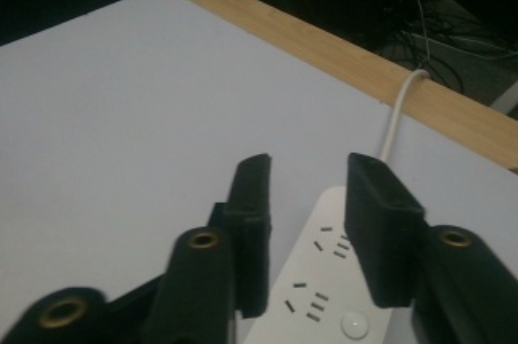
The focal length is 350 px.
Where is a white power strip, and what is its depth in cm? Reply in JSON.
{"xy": [322, 317], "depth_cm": 19.3}
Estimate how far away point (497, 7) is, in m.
1.512
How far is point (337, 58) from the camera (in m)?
0.433
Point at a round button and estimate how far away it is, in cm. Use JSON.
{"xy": [353, 322], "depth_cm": 19.1}
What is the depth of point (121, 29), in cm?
45.7
